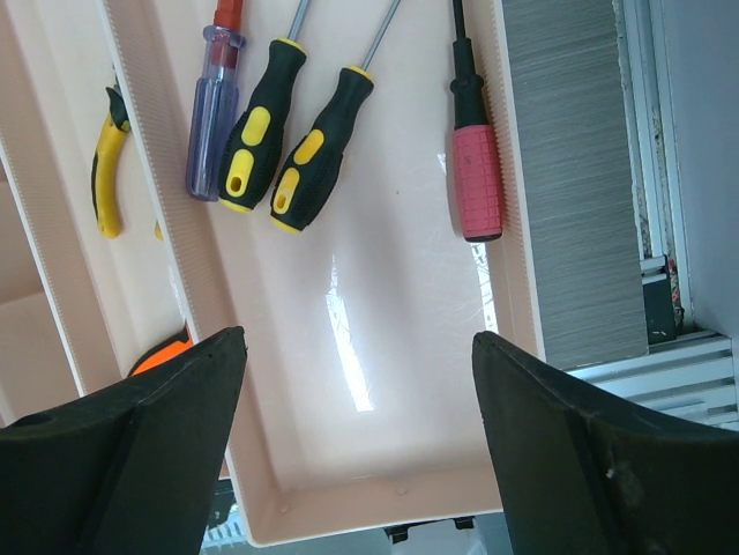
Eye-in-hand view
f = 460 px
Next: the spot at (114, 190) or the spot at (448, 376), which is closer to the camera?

The spot at (448, 376).

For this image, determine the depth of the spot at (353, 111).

21.8 cm.

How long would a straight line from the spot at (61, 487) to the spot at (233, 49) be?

20.8 cm.

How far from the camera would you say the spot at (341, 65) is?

22.3 cm.

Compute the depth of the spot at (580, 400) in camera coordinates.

8.5 cm.

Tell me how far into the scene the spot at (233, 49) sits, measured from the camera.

21.4 cm.

